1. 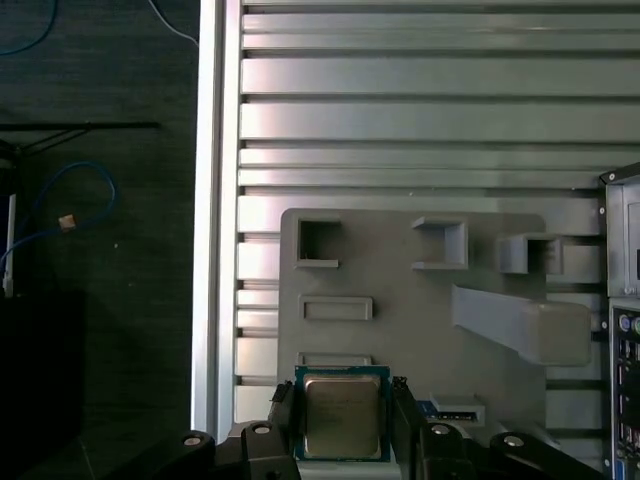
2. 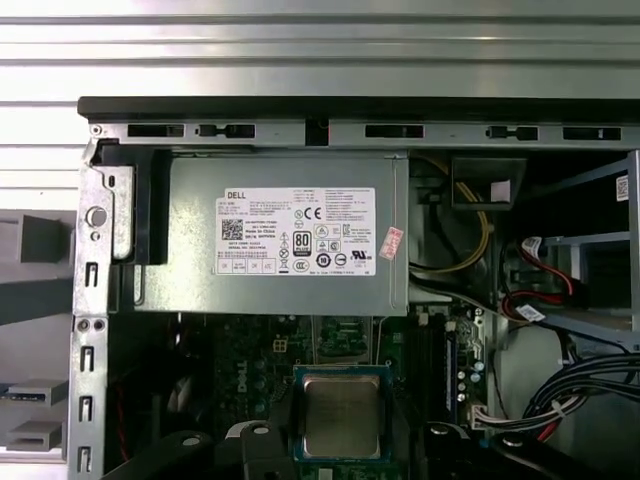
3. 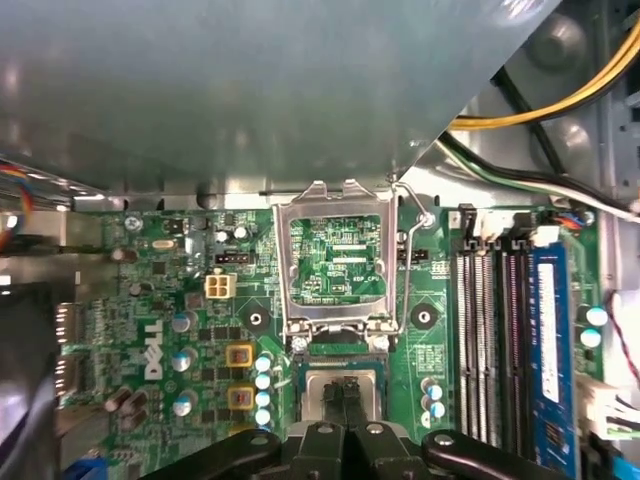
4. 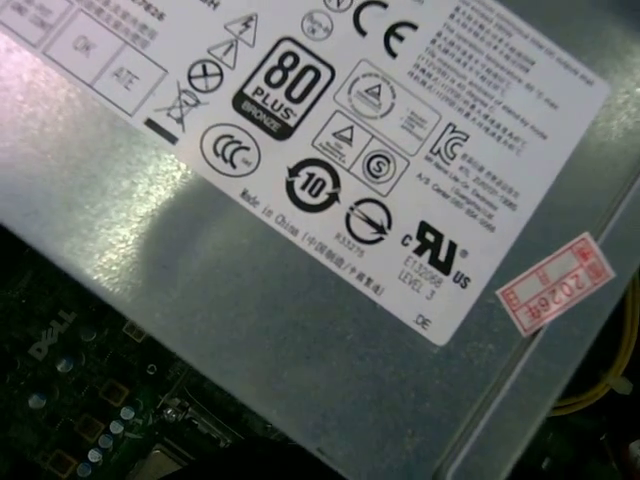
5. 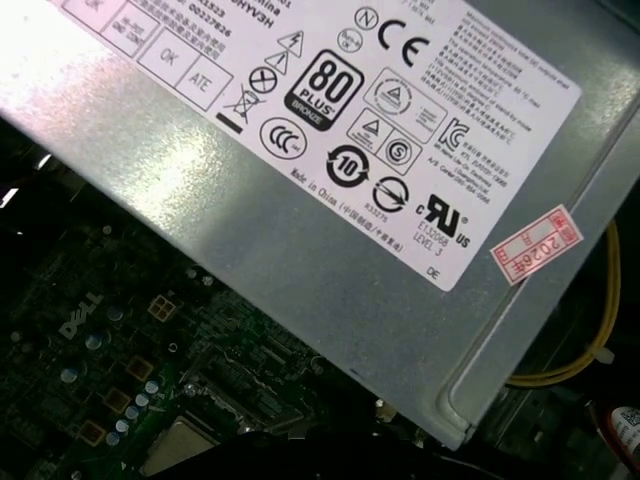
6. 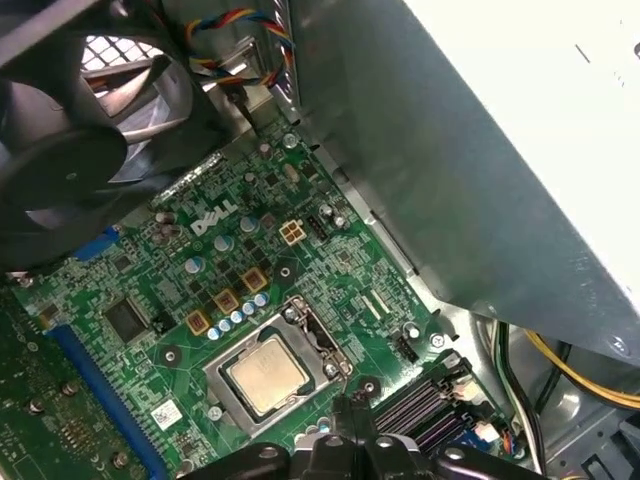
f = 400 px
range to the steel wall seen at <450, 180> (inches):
4.2
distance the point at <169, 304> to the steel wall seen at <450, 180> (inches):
6.4
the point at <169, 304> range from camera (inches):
8.2
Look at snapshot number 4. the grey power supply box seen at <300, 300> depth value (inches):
1.9
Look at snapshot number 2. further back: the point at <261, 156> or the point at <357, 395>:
point at <261, 156>
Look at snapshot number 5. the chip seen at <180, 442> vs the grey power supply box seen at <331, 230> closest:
grey power supply box
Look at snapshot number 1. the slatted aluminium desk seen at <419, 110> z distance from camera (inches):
13.2
